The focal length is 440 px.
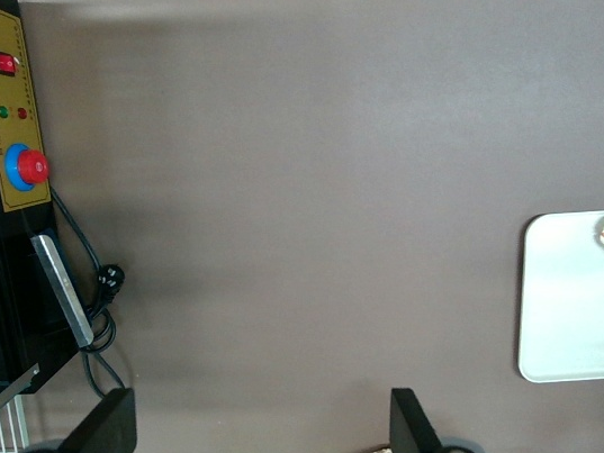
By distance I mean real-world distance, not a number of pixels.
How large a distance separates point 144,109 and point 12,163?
163 millimetres

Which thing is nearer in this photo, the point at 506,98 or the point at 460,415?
the point at 506,98

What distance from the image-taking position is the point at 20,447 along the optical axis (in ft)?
2.26

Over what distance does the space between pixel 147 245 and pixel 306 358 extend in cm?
27.6

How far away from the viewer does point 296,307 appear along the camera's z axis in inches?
24.30

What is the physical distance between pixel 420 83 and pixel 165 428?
2.019ft

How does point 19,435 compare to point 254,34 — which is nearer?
point 254,34

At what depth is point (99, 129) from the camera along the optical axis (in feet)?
1.86

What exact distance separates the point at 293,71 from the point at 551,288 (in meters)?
0.47

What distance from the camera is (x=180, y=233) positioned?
595mm

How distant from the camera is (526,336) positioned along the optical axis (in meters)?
0.62

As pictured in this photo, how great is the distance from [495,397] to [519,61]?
478mm

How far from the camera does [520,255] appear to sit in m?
0.60

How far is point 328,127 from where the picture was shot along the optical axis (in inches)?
22.32

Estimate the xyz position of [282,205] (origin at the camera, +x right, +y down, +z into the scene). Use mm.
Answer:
(-25, -28, 587)

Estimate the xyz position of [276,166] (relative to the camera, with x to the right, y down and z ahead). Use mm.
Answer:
(-34, -78, 577)

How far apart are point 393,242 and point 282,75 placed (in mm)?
262

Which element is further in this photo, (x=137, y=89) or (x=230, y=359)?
(x=230, y=359)

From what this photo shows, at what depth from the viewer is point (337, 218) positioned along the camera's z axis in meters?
0.59

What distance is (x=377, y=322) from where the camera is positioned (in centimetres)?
62.1

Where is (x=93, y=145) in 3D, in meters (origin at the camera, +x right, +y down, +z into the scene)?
(-0.270, -0.105, 0.571)
